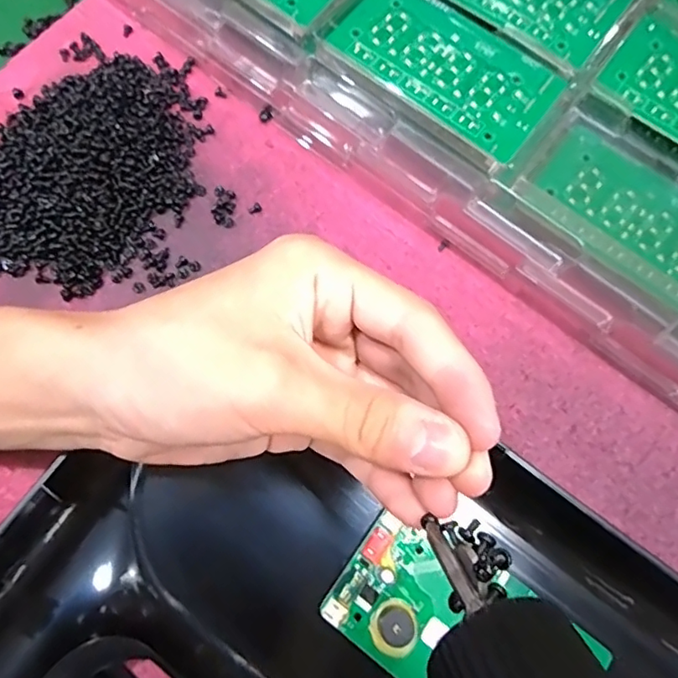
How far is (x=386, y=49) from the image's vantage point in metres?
0.27

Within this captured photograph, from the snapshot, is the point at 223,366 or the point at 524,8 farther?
the point at 524,8

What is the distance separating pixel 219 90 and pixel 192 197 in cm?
6.6

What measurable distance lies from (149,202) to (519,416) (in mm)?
208

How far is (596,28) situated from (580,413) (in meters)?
0.19

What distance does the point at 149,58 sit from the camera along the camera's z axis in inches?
11.77

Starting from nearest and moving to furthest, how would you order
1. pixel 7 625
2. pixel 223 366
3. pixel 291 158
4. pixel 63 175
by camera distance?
pixel 223 366 < pixel 7 625 < pixel 63 175 < pixel 291 158

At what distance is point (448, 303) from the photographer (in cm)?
28.7

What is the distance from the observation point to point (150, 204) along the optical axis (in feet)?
0.91

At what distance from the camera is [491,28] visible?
28.3cm

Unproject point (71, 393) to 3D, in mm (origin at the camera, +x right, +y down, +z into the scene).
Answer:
(-79, 16, 165)

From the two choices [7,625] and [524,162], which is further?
[524,162]

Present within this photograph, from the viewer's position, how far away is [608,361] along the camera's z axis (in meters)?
0.29

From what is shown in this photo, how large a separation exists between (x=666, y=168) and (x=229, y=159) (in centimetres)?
22.1

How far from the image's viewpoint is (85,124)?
27.2 centimetres

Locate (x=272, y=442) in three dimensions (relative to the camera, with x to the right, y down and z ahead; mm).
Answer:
(-24, 37, 206)

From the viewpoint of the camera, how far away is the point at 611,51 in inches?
11.24

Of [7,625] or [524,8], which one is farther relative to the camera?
[524,8]

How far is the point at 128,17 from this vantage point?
302 millimetres

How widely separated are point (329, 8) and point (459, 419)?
0.22m

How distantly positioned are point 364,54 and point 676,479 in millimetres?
251

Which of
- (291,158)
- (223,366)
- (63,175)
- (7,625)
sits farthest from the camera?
(291,158)

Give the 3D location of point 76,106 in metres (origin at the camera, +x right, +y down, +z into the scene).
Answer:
(-0.134, -0.119, 0.275)
